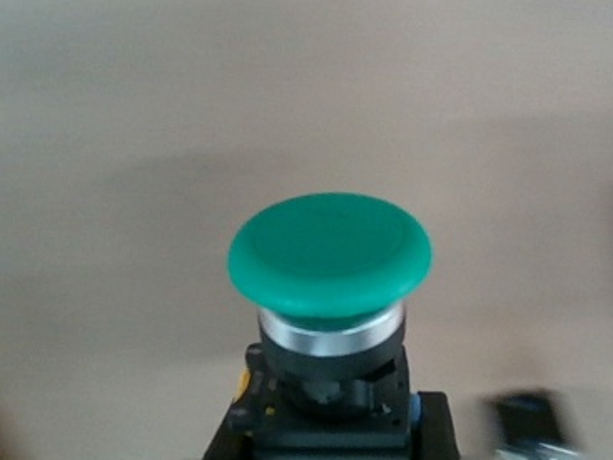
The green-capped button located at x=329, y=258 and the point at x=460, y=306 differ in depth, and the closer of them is the green-capped button located at x=329, y=258.
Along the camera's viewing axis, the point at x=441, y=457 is 12.9 centimetres out.
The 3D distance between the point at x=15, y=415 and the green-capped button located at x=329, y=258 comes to 21.6 centimetres.
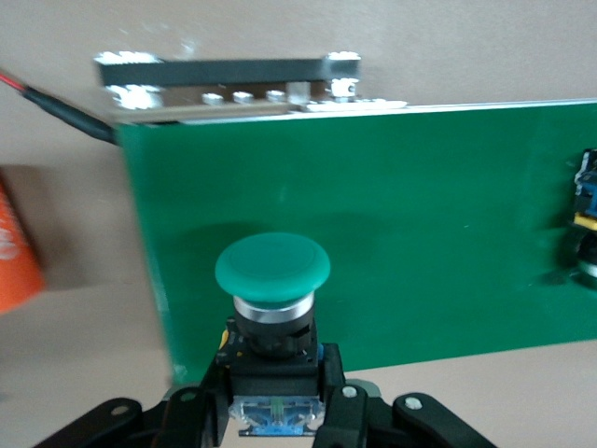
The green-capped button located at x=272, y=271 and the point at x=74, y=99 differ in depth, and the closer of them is the green-capped button located at x=272, y=271.
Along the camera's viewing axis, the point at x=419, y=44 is 22.4 centimetres out.
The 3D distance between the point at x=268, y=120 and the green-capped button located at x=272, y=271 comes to 7.4 centimetres.
